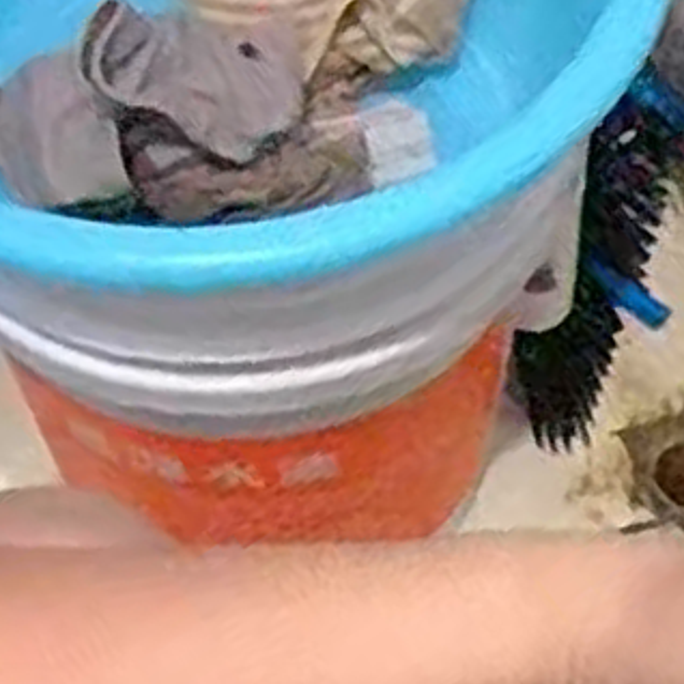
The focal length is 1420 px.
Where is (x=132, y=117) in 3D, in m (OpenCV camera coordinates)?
(-0.080, -0.086, 0.535)

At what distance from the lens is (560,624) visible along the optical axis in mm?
292

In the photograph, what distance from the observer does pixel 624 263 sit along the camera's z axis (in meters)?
0.95

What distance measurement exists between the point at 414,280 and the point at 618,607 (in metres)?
0.27

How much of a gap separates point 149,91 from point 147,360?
0.338 ft

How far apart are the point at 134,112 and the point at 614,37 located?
17.8 centimetres

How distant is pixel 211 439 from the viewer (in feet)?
1.98

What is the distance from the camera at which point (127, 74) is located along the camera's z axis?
1.778ft

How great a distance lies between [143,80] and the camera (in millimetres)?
545

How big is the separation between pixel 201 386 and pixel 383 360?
0.07 metres

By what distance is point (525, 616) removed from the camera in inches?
11.71

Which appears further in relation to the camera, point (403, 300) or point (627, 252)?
point (627, 252)

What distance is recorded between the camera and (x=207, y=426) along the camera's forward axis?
58.8cm

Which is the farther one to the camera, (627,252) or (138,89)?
(627,252)

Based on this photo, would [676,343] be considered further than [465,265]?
Yes

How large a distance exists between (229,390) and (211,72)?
12.5 cm

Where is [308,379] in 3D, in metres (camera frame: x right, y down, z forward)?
(-0.013, 0.015, 0.559)

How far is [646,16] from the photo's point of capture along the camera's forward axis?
19.89 inches

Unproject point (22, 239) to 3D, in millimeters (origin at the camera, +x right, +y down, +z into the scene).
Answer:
(-106, -34, 465)

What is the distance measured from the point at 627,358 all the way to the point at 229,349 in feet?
1.52

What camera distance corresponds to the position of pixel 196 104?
1.759 ft
